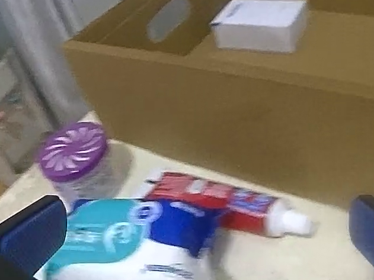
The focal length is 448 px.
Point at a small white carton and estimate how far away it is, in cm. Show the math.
Position in the image: (260, 23)
Edges: (211, 25), (306, 26)
Apparent span = √((306 - 211)² + (26 - 25)²) = 95 px
Physical span ≈ 10.5 cm
Distance from the camera = focal length · physical span / apparent span = 448 · 10.5 / 95 = 49.5 cm
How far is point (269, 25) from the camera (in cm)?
46.0
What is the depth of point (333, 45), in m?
0.469
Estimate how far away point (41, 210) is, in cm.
10.7
